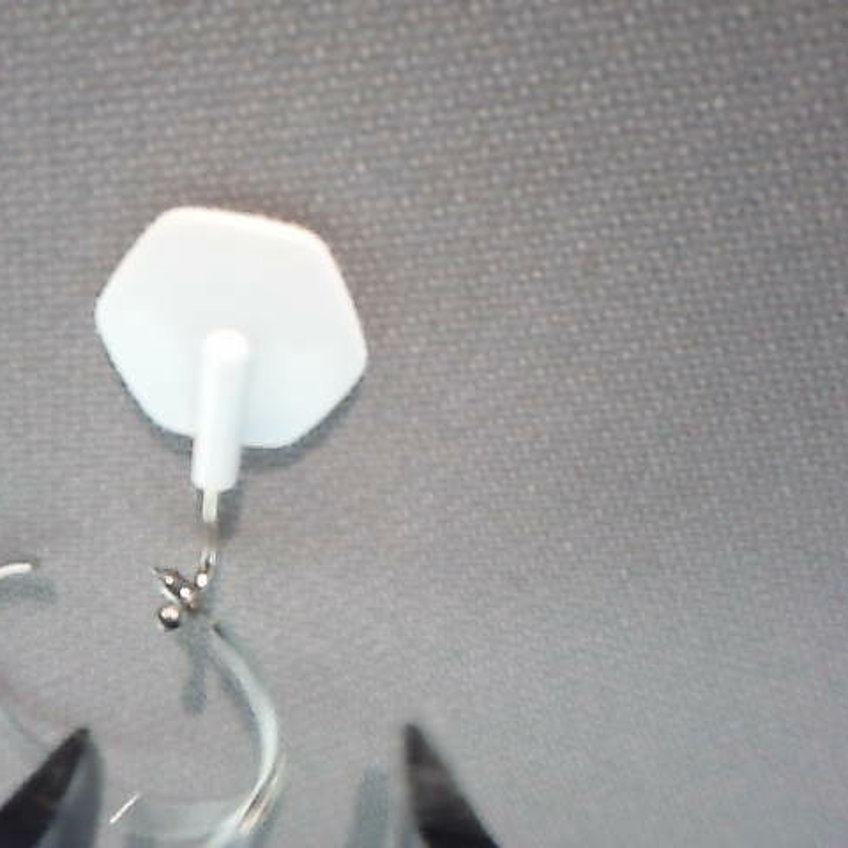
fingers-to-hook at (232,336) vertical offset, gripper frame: Up by 1.6 inches.
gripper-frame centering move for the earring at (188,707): Left by 0.6 inches, then down by 1.2 inches.
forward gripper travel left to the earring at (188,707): 1.1 inches.
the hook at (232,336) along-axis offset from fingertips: 0.9 inches.
